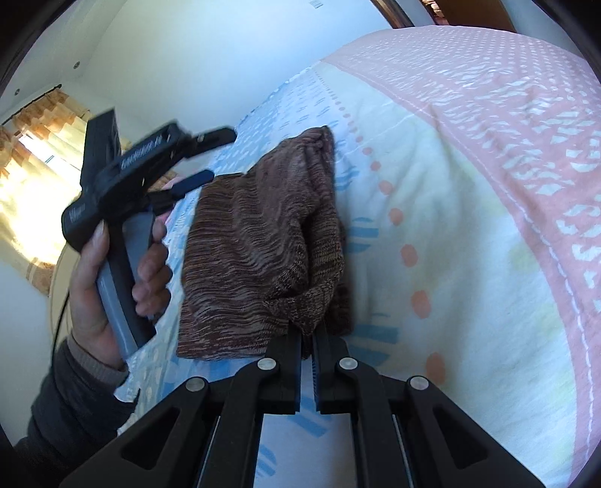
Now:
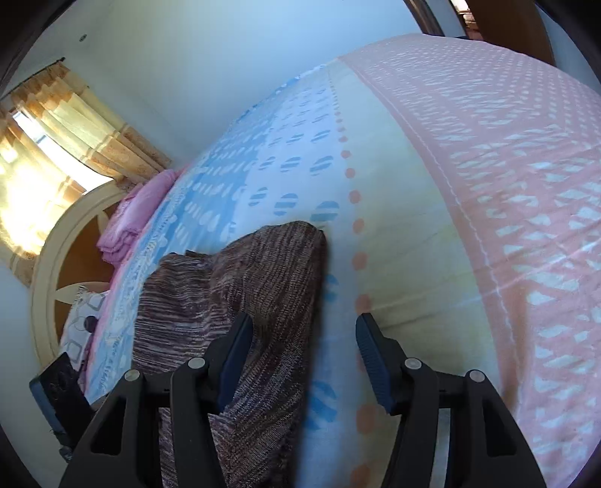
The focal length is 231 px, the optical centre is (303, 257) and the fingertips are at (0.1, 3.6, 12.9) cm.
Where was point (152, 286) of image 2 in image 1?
[206, 201]
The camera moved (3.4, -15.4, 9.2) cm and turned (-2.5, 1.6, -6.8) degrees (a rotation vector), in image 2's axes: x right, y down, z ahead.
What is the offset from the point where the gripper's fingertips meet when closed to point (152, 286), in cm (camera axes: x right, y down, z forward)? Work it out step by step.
Match in image 1: (206, 201)
Lens distortion: too large to triangulate
Estimated depth ≈ 20.1 cm
Right of the camera ≈ -15.6 cm
Down from the camera ≈ 3.0 cm
Offset = (right, down, depth) − fingertips = (-15.6, 3.0, 20.1) − (0.1, 3.6, 12.9) = (-15.7, -0.6, 7.2) cm
Would closing now pinch that exact spot? no
